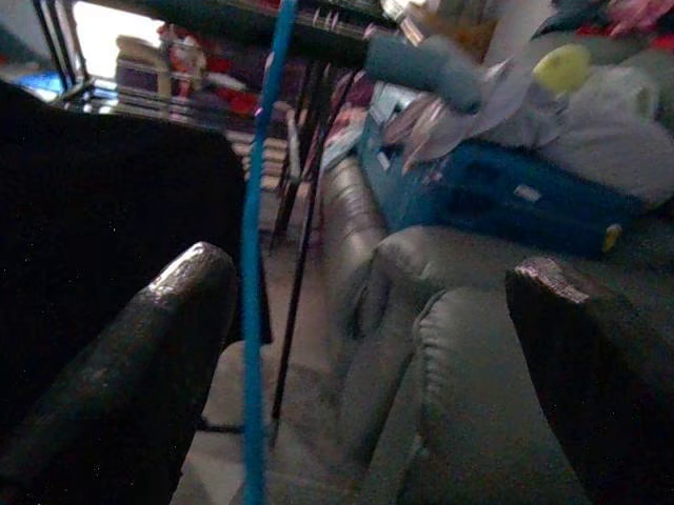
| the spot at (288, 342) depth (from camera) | 854 mm. |
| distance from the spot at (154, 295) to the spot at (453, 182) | 685 mm. |
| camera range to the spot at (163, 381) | 64 mm. |
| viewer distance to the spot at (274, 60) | 195 mm. |
